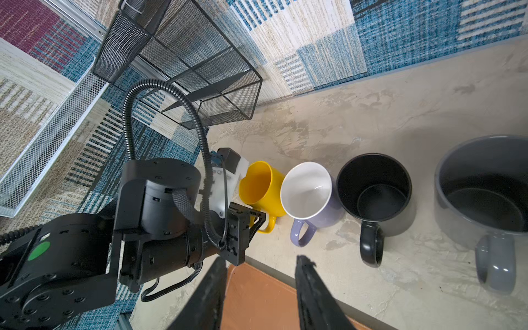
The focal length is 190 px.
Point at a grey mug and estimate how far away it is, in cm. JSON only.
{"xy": [481, 175], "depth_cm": 21.0}
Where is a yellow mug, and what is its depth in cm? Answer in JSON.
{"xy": [259, 189], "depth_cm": 38.4}
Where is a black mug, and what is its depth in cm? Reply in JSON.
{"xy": [374, 187], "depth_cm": 30.1}
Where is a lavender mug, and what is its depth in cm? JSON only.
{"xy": [308, 194], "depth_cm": 36.7}
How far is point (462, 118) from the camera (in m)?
0.27
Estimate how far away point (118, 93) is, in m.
0.61
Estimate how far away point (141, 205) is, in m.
0.17
